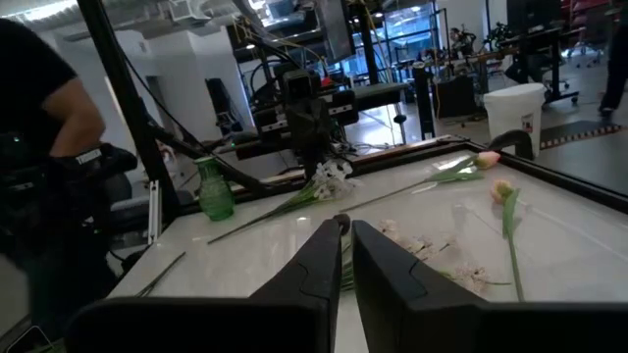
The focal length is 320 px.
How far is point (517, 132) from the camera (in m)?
0.66
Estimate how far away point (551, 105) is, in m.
4.31
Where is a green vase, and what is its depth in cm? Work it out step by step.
Location: (214, 192)
Endpoints: (202, 158), (222, 219)
Apparent span = √((222 − 202)² + (219 − 158)²) = 64 px
Actual span ≈ 13.7 cm
Distance = focal length × actual span / apparent span = 320 × 13.7 / 64 = 68.5 cm
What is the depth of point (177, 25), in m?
5.21
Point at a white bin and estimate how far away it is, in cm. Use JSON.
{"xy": [513, 104], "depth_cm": 263.5}
